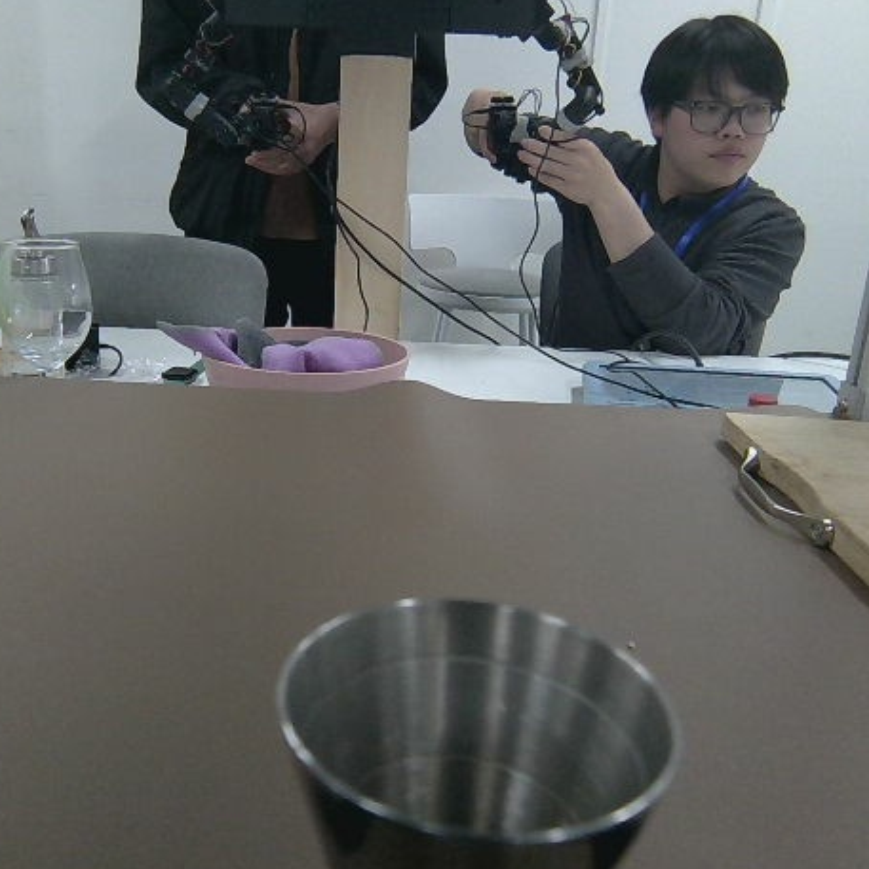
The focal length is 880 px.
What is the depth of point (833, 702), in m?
0.307
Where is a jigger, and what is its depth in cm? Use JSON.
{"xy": [466, 736], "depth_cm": 12.7}
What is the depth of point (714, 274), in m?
1.345
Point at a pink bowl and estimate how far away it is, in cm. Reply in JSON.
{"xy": [221, 371], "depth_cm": 76.8}
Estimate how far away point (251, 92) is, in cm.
144.4
